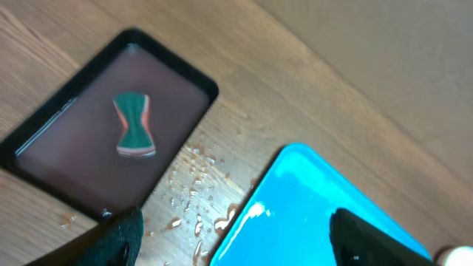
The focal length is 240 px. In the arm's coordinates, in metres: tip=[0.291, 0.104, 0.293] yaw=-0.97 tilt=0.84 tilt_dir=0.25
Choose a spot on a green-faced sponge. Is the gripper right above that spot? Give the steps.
Green-faced sponge: pixel (135, 146)
Where the gripper would land: (165, 214)
Gap right in the image ~ -0.053 m
Gap up in the image ~ 0.094 m
Image right, in the arm's axes = (cos(yaw), sin(yaw)) = (cos(-0.97), sin(-0.97)) = (0.565, -0.825)
Image up, in the arm's axes = (-sin(yaw), cos(yaw)) = (0.825, 0.565)
Move = gap right * image right + gap up * image up = -0.053 * (0.565, -0.825) + 0.094 * (0.825, 0.565) = (0.048, 0.097) m
New position = tip + move = (0.291, 0.104) + (0.048, 0.097) = (0.339, 0.201) m
Length of the move = sqrt(0.048**2 + 0.097**2) = 0.108 m
Lined up (within 0.02 m)? 0.108 >= 0.02, so no
